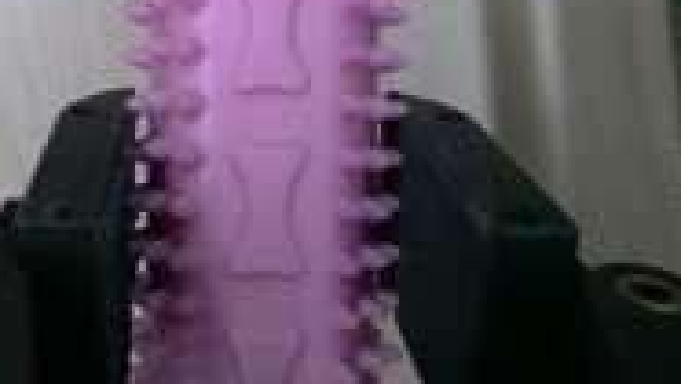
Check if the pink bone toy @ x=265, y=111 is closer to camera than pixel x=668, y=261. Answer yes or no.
Yes

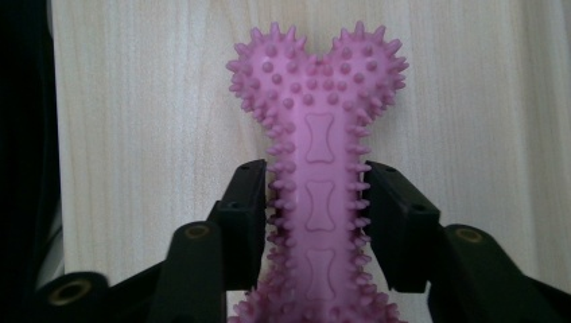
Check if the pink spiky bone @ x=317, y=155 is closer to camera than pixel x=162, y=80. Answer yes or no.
Yes

